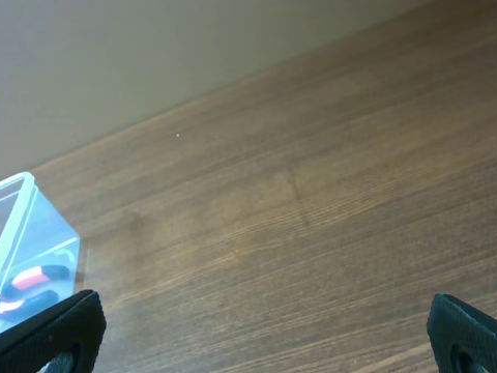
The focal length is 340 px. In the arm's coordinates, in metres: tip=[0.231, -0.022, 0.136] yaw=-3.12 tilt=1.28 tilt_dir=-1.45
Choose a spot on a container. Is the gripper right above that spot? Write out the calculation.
Container: at (7, 239)
Going straight down, the gripper lands: below the picture
Error right in the picture ≈ -0.238 m
Error up in the picture ≈ 0.121 m
Picture right, in the arm's axes = (cos(yaw), sin(yaw)) = (cos(-3.12), sin(-3.12)) = (-1.000, -0.022)
Picture up, in the arm's axes = (-sin(yaw), cos(yaw)) = (0.022, -1.000)
Move = error right × picture right + error up × picture up = -0.238 × (-1.000, -0.022) + 0.121 × (0.022, -1.000) = (0.241, -0.116) m
Target = tip + move = (0.231, -0.022) + (0.241, -0.116) = (0.472, -0.138) m
Distance to move = √(0.241² + (-0.116)²) = 0.267 m
Lined up (within 0.02 m)? 0.267 ≥ 0.02, so no
